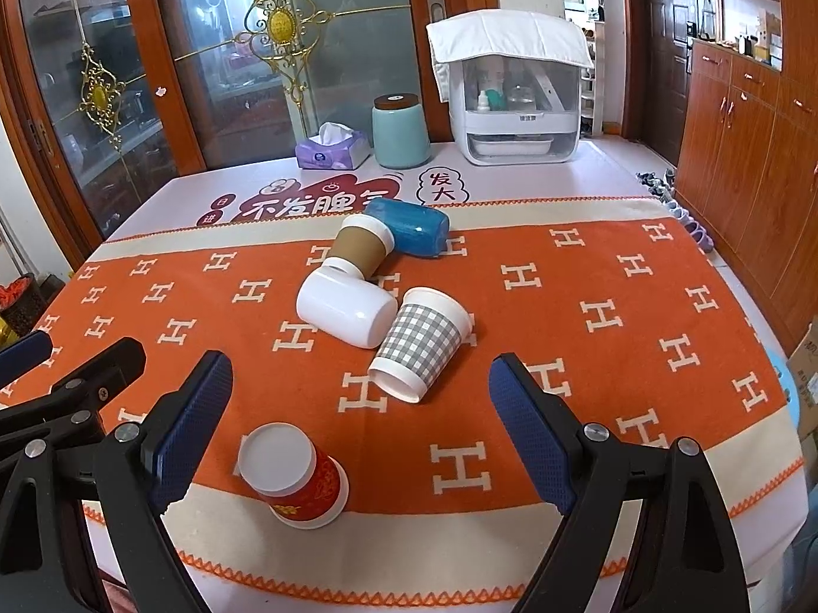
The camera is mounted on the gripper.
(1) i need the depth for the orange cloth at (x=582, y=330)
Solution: 34.1 centimetres
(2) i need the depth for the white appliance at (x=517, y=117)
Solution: 59.8 centimetres
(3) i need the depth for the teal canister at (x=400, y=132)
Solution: 67.7 centimetres
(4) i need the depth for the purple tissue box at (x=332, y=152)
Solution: 74.6 centimetres
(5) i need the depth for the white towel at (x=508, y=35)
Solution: 51.3 centimetres
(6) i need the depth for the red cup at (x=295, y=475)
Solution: 20.6 centimetres
